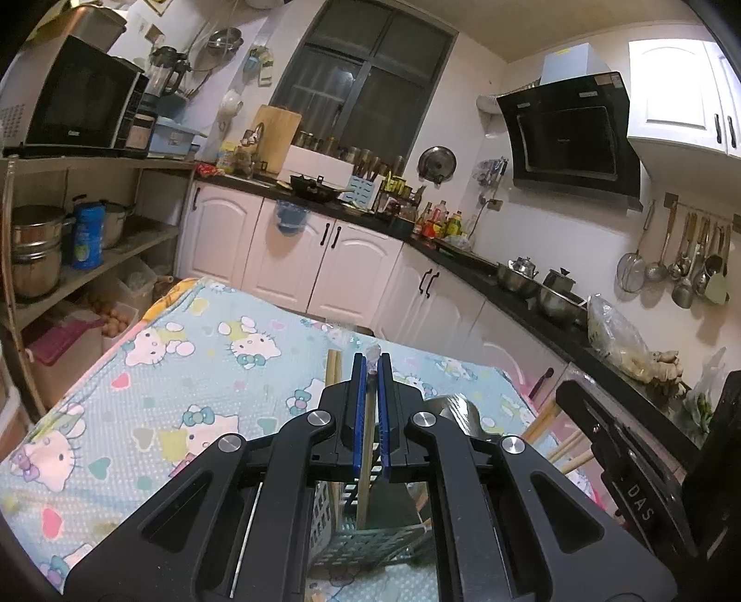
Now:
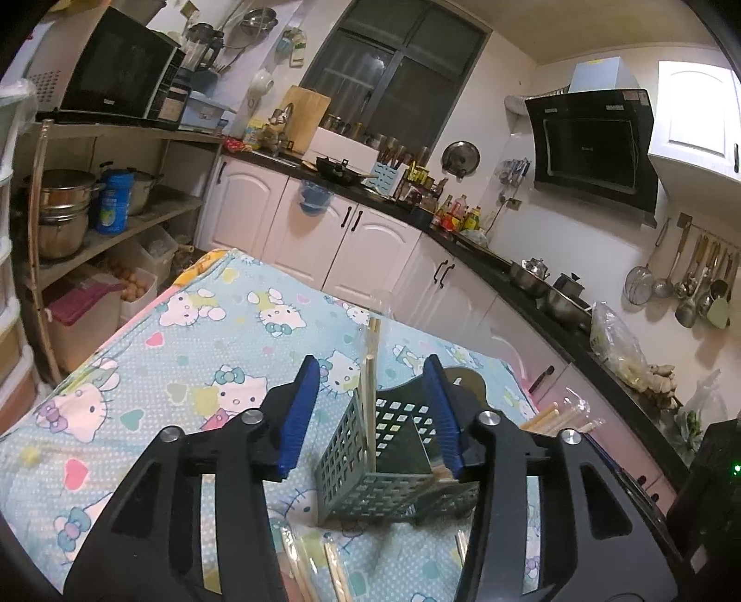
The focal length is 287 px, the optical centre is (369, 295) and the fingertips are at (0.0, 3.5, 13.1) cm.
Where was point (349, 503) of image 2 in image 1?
[330, 556]
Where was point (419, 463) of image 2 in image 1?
[406, 510]
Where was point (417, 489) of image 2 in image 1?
[407, 538]
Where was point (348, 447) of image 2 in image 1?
[319, 498]
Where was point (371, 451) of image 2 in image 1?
[335, 514]
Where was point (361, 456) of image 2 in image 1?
[328, 514]
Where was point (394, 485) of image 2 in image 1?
[377, 538]
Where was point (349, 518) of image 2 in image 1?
[337, 566]
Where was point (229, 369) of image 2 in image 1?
[197, 409]
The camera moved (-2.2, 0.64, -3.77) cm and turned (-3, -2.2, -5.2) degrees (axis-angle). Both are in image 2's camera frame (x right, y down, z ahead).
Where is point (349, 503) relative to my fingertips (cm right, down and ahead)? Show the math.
Match in image 1: (330, 556)
Lens distortion: too large to triangulate
Depth by eye: about 18.5 cm
Right of the camera: about -1.7 cm
Down from the camera: about 16.7 cm
From the fingertips = (right, down, depth) - fingertips = (-1.7, 16.7, 18.5) - (0.0, 3.5, 13.1) = (-1.7, 13.2, 5.4) cm
Would the fingertips close on that exact spot? no
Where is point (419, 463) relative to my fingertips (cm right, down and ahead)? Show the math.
Match in image 1: (406, 510)
Lens distortion: too large to triangulate
Depth by eye: about 20.0 cm
Right of the camera: about 4.0 cm
Down from the camera: about 13.5 cm
From the fingertips = (right, down, depth) - fingertips = (4.0, 13.5, 20.0) - (0.0, 3.5, 13.1) = (4.0, 10.0, 6.9) cm
Would the fingertips close on that exact spot? no
